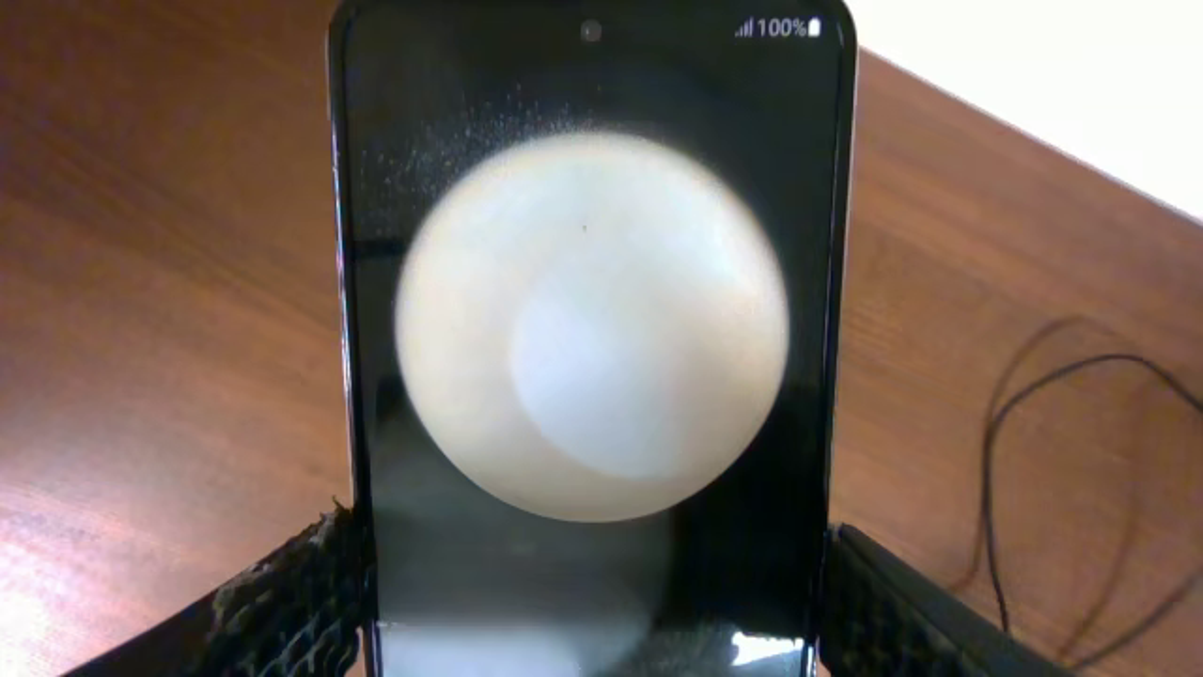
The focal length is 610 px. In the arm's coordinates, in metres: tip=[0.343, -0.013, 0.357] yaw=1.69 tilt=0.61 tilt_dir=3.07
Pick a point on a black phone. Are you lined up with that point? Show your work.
Black phone: pixel (594, 147)
Spot straight below the gripper: (596, 555)
Offset right in the image: about -0.004 m
Offset up in the image: about 0.059 m
Image right, in the arm's axes = (cos(yaw), sin(yaw)) = (cos(1.69), sin(1.69)) = (-0.119, 0.993)
Image up, in the arm's axes = (-sin(yaw), cos(yaw)) = (-0.993, -0.119)
Move = offset right * image right + offset up * image up = -0.004 * (-0.119, 0.993) + 0.059 * (-0.993, -0.119) = (-0.058, -0.011) m
Target = tip + move = (0.343, -0.013) + (-0.058, -0.011) = (0.285, -0.024) m
Length of the move = sqrt((-0.058)^2 + (-0.011)^2) = 0.059 m
Lined up (within 0.02 m)? 0.059 >= 0.02, so no
